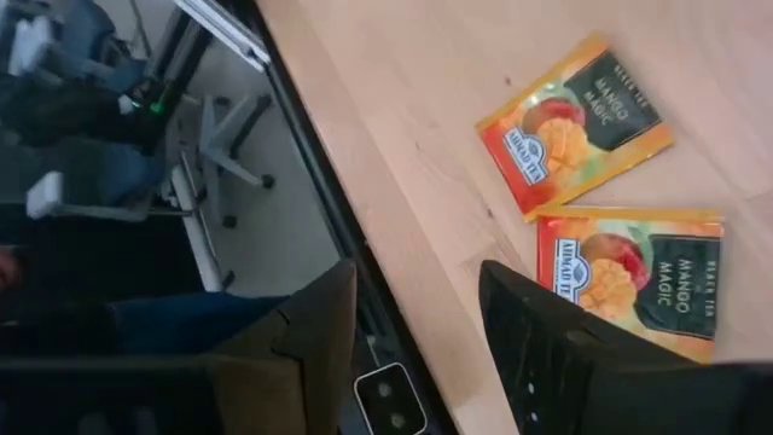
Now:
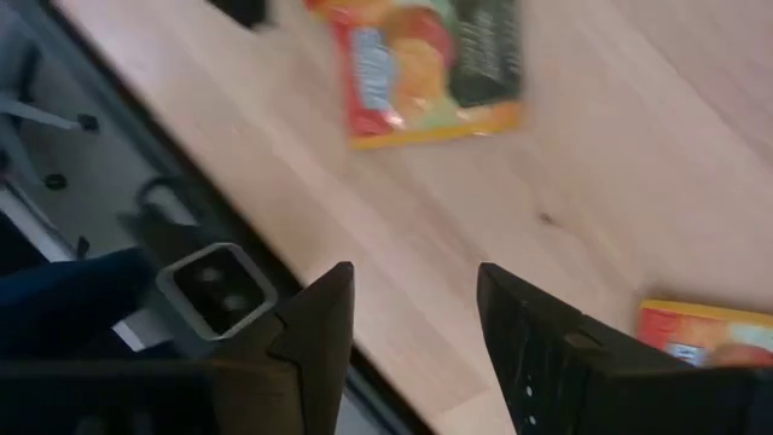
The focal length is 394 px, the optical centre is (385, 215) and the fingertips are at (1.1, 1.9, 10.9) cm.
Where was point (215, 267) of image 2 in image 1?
[387, 384]
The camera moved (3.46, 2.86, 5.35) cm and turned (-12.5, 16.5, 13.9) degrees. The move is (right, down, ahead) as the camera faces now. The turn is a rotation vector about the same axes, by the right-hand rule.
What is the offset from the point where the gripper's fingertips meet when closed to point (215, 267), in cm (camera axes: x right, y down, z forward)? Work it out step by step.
Same point in image 1: (387, 384)
Lens distortion: small
Corrected for the turn = (387, 384) rotated by (12.5, -16.5, -13.9) degrees = (305, 301)
Shift in x = 305 - 215 = 90 px
Pixels from centre = 305 - 385 = -80 px
Depth = (focal length * move right - pixels from centre * move ahead) / shift = (394 * 3.46 - (-80) * 5.35) / 90 = (1363.24 - (-428)) / 90 = 1791.24 / 90 = 19.9 cm
Right of the camera = (x - centre x) * depth / focal length = (215 - 385) * 19.9 / 394 = -8.6 cm
Down from the camera = (y - centre y) * depth / focal length = (267 - 215) * 19.9 / 394 = 2.6 cm
From the fingertips = (right, down, depth) - fingertips = (-8.6, 2.6, 19.9) - (1.1, 1.9, 10.9) = (-9.7, 0.7, 9.0) cm
Is that point where the fingertips would close? no
